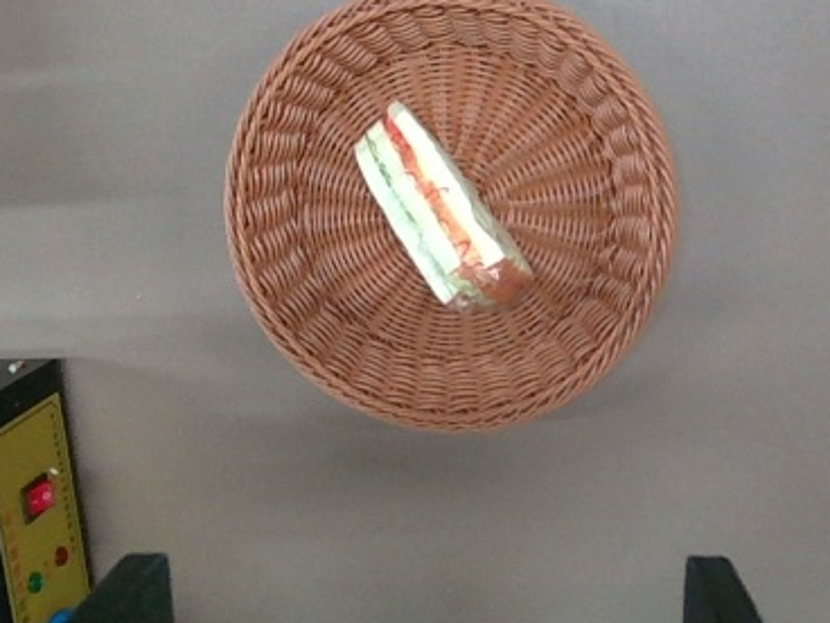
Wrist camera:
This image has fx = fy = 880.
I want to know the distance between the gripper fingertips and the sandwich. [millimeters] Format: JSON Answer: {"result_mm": 373}
